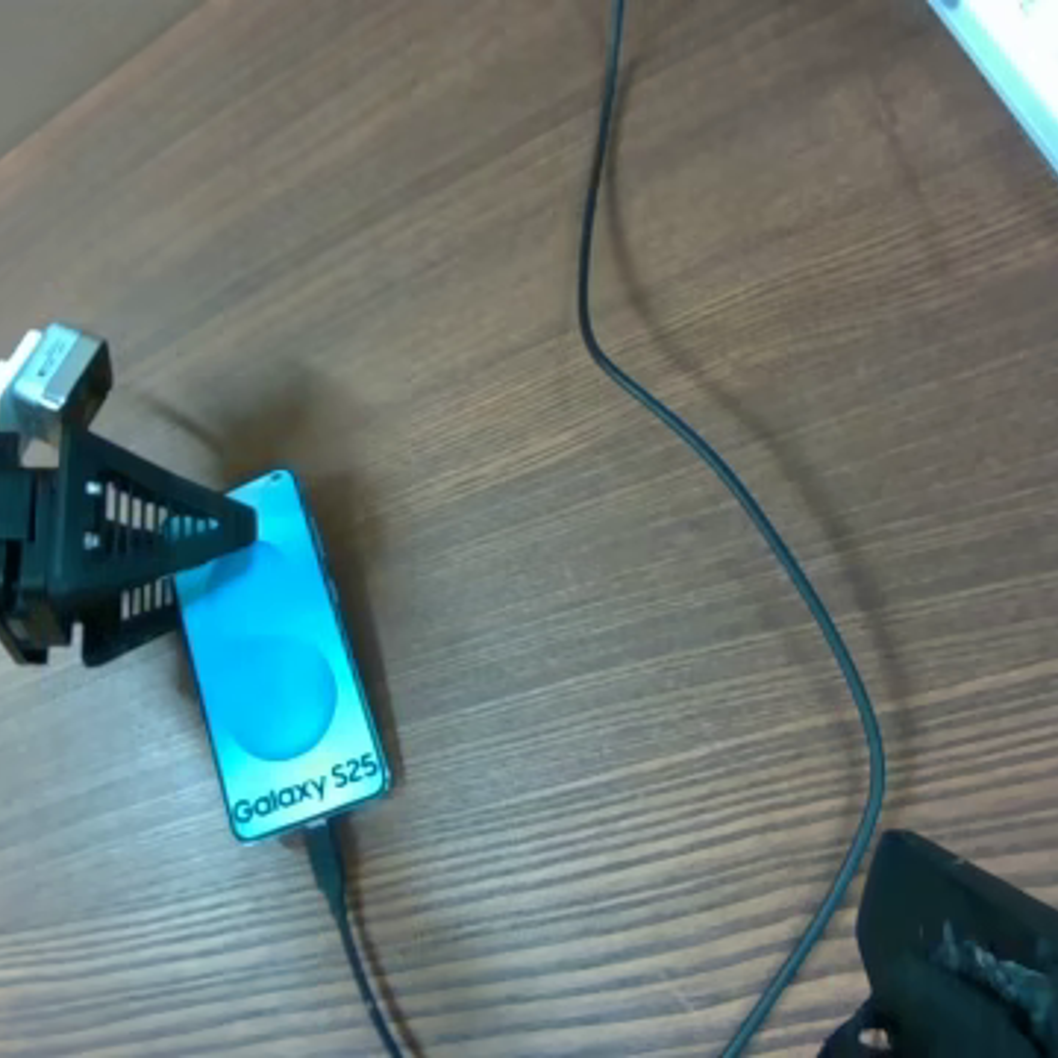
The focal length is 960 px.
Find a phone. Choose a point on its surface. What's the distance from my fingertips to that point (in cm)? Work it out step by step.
Where the fingertips would meet: at (400, 876), depth ~ 9.5 cm
Phone: at (298, 747), depth ~ 36.4 cm
Ahead = object depth - fingertip depth = 36.4 - 9.5 = 26.9 cm
Right of the fingertips ~ -3.9 cm
Down from the fingertips ~ 5.0 cm
Distance = sqrt(ahead**2 + right**2 + down**2) = sqrt(26.9**2 + (-3.9)**2 + 5.0**2) = 27.6 cm
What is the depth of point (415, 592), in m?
0.383
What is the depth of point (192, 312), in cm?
50.4
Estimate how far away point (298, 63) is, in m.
0.518
